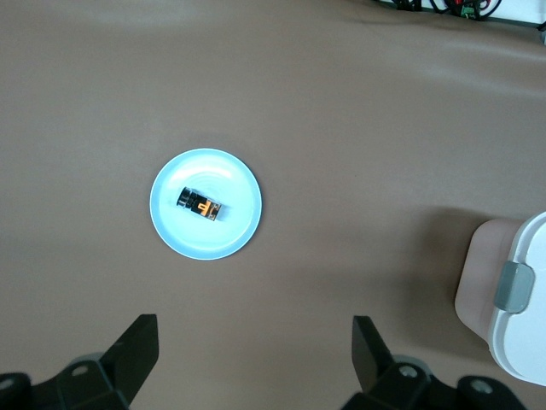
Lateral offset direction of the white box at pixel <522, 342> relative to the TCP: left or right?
Right, that's it.

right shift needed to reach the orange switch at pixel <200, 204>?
No

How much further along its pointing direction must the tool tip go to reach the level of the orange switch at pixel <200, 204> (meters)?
0.369 m more.

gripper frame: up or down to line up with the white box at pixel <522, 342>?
You'd move down.

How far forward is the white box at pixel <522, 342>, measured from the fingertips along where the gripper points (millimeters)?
258 mm ahead.

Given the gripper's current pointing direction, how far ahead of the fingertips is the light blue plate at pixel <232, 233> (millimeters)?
402 mm more.

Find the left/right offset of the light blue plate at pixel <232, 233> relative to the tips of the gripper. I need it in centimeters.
That's 6.4 cm to the left.

